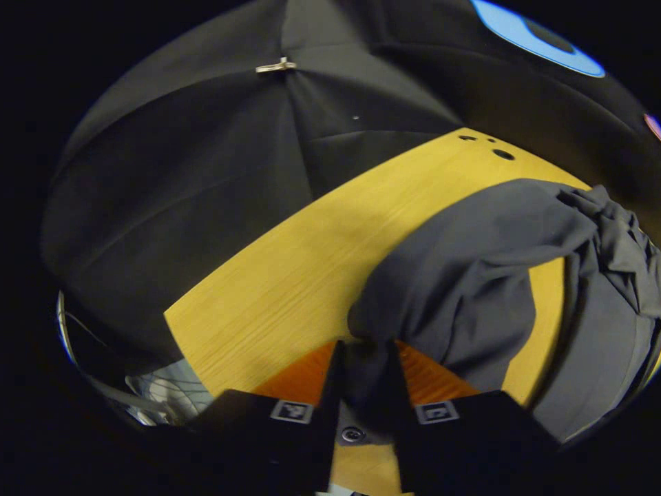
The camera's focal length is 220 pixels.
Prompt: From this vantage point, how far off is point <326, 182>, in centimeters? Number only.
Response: 61.6

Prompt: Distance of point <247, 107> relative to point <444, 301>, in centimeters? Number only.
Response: 56.8

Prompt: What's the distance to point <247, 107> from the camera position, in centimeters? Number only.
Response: 39.4

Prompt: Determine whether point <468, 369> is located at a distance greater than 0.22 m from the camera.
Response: Nope

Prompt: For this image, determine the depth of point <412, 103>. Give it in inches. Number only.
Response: 16.0

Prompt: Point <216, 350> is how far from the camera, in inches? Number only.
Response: 5.6

